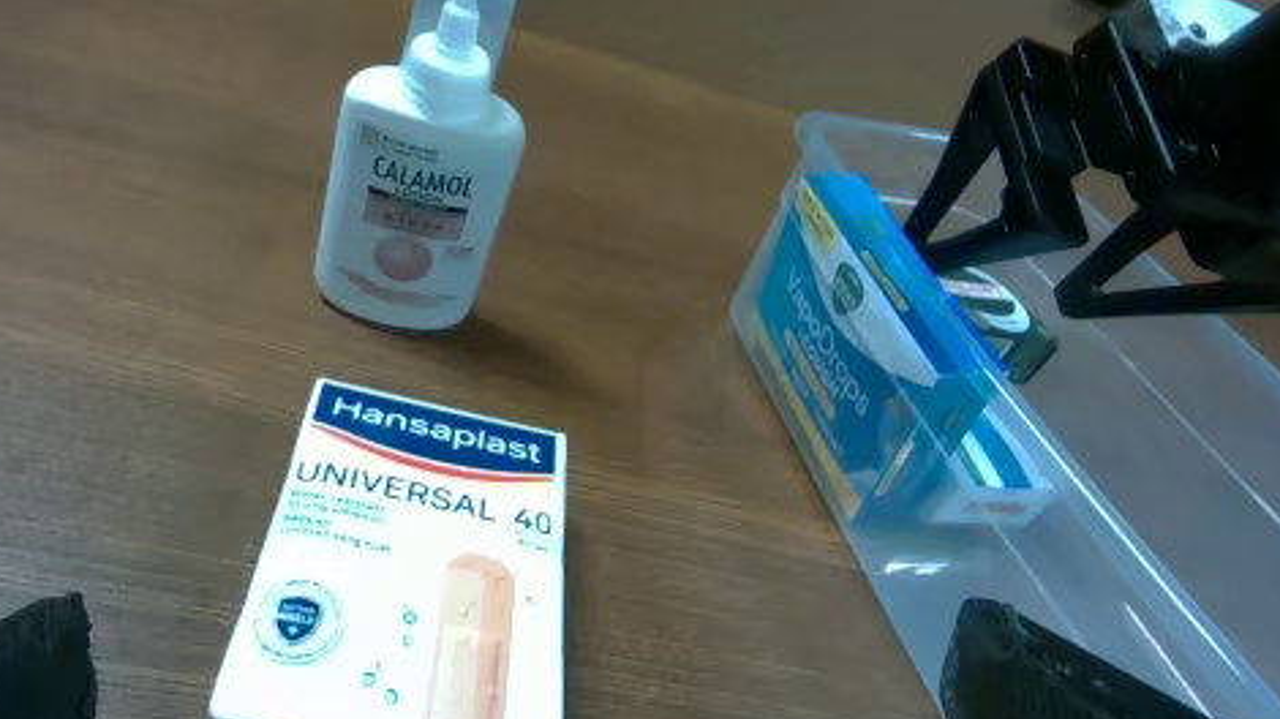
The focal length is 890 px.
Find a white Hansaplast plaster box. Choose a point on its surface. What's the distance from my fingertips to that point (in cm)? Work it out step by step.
Where the fingertips would meet: at (515, 644), depth ≈ 9.5 cm
White Hansaplast plaster box: at (401, 589), depth ≈ 22.4 cm
Ahead = object depth − fingertip depth = 22.4 − 9.5 = 12.9 cm
Right of the fingertips ≈ -3.0 cm
Down from the fingertips ≈ 3.2 cm
Straight-line distance = √(ahead² + right² + down²) = √(12.9² + (-3.0)² + 3.2²) = 13.6 cm
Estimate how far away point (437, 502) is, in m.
0.246
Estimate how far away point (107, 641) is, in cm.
23.3
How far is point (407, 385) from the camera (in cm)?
33.0
